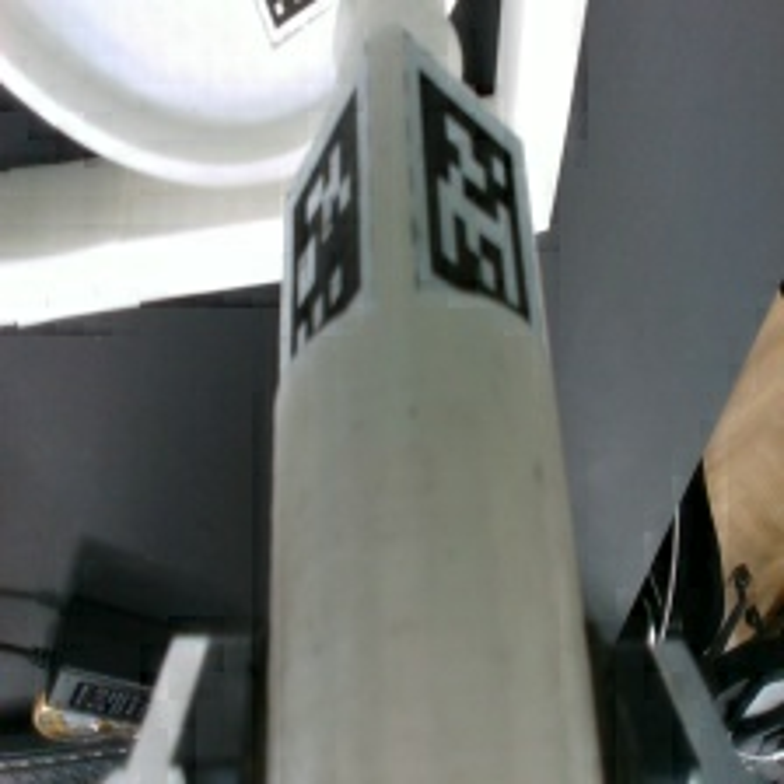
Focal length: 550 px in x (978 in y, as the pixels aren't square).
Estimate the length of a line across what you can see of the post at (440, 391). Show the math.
Physical size ≈ 4.3 cm
Edge pixels: (278, 391), (551, 391)
Apparent size = 551 − 278 = 273 px
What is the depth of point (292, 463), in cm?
8.2
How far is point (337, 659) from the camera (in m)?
0.071
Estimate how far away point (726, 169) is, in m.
0.259
